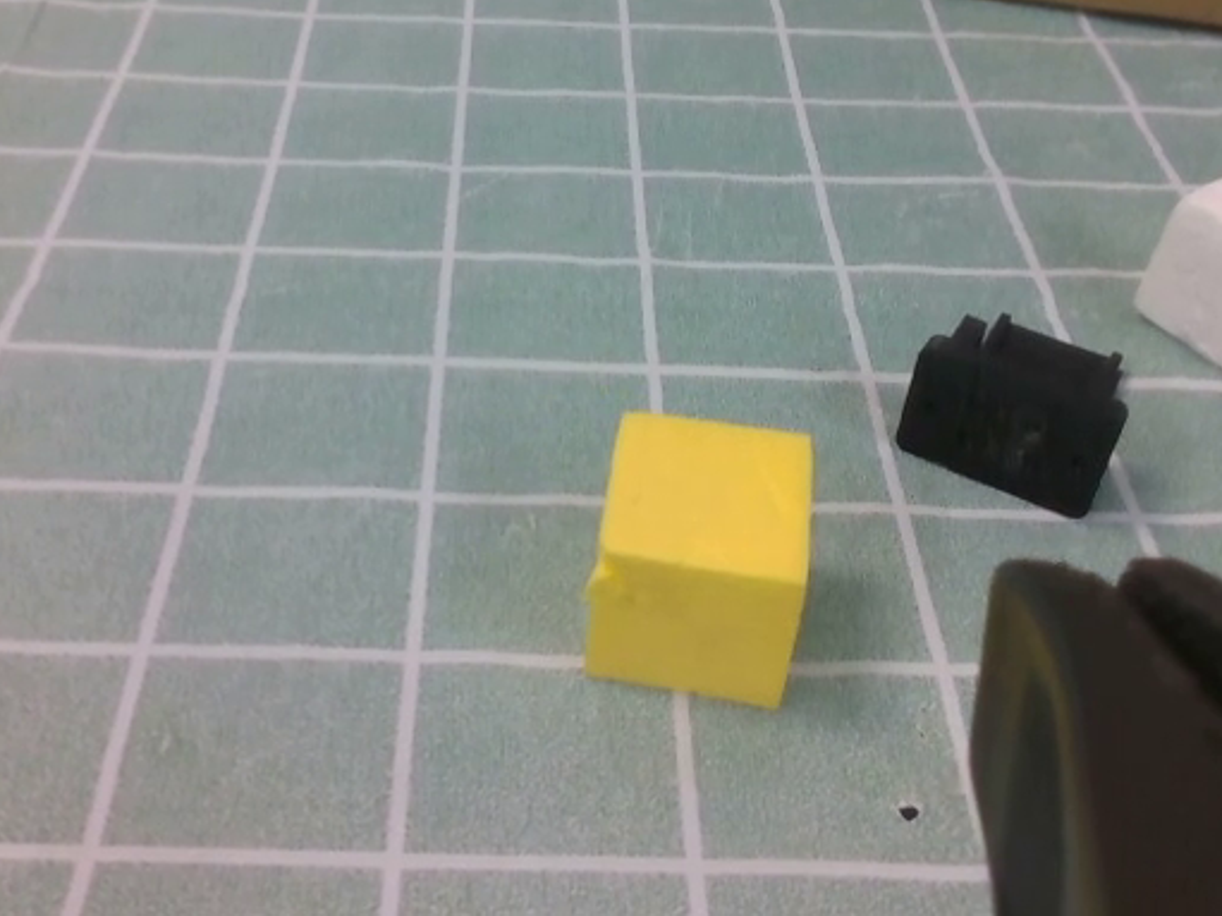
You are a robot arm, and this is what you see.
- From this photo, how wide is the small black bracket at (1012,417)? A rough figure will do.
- Approximately 4 cm.
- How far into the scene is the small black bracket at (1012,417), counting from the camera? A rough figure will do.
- Approximately 29 cm.
